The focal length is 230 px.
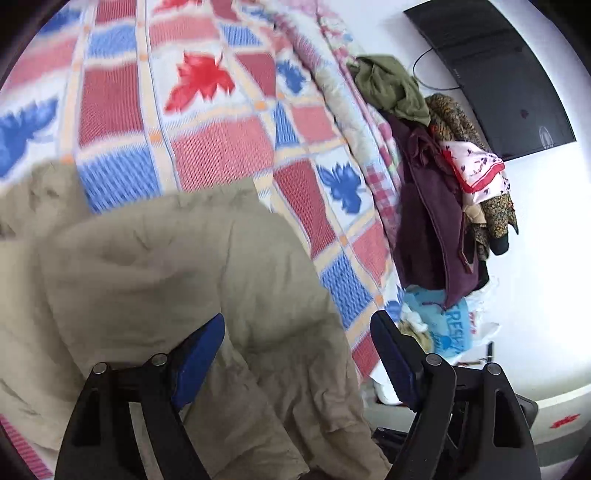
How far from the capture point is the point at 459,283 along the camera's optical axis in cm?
42.4

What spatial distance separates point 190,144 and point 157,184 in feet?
0.233

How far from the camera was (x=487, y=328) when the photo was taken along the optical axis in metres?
0.652

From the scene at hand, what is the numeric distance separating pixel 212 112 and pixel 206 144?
0.194 feet

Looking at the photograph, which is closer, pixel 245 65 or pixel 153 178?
pixel 153 178

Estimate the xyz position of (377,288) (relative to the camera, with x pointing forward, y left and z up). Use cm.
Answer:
(39.3, -14.3, -6.4)

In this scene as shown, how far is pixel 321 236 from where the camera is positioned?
14.25 inches

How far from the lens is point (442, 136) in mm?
450

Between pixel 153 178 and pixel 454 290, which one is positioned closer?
pixel 153 178

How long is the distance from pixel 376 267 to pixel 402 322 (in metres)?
0.401

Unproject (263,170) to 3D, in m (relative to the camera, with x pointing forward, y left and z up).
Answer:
(0.294, 0.046, 0.112)

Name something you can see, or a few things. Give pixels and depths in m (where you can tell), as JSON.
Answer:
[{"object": "khaki padded jacket", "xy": [166, 266]}, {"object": "black screen", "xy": [491, 74]}, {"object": "blue bag", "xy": [447, 325], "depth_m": 0.665}, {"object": "patchwork bedspread", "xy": [221, 147], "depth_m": 0.265}]

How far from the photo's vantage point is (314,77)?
0.481 metres

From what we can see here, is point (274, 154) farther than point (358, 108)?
No

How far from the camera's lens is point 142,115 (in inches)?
8.19

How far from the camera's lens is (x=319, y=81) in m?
0.477

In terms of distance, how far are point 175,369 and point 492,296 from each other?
1.001 meters

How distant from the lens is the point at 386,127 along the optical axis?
1.567 feet
